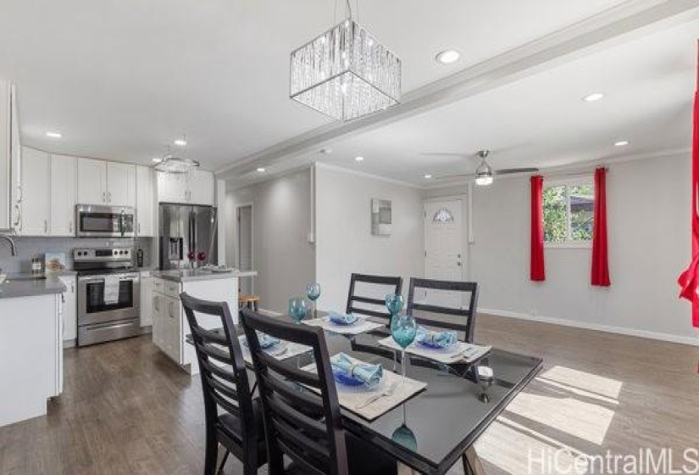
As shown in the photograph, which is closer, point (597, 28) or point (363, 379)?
point (363, 379)

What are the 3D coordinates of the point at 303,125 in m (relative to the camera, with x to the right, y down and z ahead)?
(-0.48, -1.19, 3.62)

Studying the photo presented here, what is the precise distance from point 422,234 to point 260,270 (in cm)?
338

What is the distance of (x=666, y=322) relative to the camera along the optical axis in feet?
15.1

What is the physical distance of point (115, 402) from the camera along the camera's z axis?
2.80 metres

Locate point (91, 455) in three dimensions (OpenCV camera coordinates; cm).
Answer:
(-161, 135, 213)

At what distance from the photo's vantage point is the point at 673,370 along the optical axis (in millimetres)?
3506

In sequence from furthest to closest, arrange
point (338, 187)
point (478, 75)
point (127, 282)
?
point (338, 187) > point (127, 282) > point (478, 75)

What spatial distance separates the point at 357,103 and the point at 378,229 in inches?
169

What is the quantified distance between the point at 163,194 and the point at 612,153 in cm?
648

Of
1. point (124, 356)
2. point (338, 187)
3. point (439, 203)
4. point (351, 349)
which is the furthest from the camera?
point (439, 203)

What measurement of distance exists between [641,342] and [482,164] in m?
3.15

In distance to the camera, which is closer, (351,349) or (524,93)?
(351,349)

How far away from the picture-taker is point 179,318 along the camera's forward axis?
3.36m

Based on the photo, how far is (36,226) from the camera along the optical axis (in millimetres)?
4277

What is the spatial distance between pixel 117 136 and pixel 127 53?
6.62 feet

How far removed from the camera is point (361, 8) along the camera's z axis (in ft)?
6.09

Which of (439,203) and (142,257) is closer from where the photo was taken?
(142,257)

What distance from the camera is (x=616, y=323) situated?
4.99 meters

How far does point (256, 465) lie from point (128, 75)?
273 cm

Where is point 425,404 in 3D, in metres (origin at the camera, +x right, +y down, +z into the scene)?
(0.26, 0.57, 1.18)

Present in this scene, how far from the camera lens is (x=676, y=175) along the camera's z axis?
455 cm

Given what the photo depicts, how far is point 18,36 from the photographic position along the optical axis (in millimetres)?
2078
